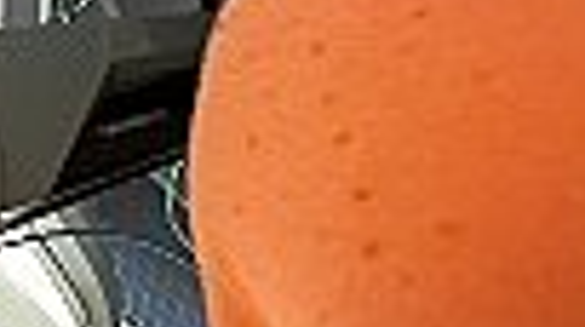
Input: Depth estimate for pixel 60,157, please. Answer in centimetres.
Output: 22.3cm
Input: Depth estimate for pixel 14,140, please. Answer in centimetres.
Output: 21.0cm
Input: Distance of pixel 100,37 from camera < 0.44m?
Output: yes
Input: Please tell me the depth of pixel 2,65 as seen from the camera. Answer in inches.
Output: 8.4in
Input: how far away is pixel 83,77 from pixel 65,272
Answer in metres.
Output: 0.521m
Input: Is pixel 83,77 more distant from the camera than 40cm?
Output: no
